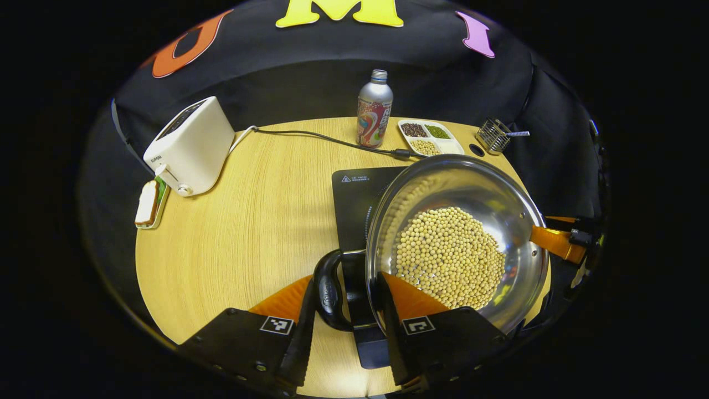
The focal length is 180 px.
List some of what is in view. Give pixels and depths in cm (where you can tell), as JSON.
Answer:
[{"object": "white toaster", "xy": [191, 144]}, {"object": "small plate", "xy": [161, 210]}, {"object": "wire holder", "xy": [493, 134]}, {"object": "black induction cooktop", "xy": [354, 194], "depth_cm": 22.3}, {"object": "steel pot", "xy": [460, 183], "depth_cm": 20.0}, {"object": "round wooden table", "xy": [260, 221], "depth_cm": 24.1}]

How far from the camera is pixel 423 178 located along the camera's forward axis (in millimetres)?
180

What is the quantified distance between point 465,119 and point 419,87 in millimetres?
221

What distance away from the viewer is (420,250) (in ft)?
0.63

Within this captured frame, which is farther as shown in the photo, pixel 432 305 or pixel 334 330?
pixel 334 330

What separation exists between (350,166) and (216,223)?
264 mm

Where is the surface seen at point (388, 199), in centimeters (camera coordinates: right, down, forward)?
(3.0, -0.2, 15.3)

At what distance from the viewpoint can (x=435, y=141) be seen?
35.1 centimetres

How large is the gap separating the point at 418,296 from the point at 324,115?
453mm

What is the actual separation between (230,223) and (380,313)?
25.9cm

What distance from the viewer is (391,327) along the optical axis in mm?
72

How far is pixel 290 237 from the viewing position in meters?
0.23

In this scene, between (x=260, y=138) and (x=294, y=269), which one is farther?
(x=260, y=138)

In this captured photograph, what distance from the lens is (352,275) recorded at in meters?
0.17

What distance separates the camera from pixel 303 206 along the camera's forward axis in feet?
0.86

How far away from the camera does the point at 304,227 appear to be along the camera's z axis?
0.799ft

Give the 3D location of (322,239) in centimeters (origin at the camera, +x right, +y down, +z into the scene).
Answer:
(-4.4, 5.9, 23.6)

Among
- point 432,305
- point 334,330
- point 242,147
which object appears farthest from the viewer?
point 242,147
